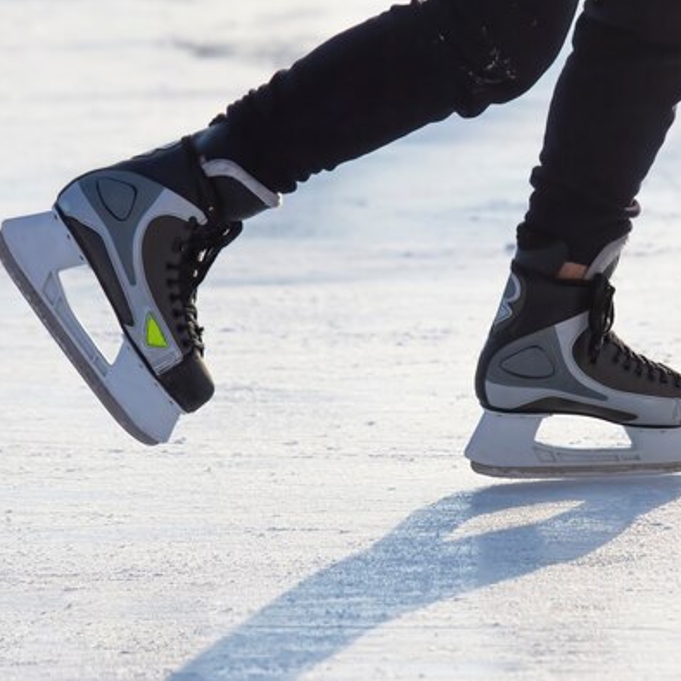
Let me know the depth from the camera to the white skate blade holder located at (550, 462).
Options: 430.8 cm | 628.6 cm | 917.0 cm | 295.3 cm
295.3 cm
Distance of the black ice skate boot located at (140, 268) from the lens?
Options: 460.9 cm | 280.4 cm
280.4 cm
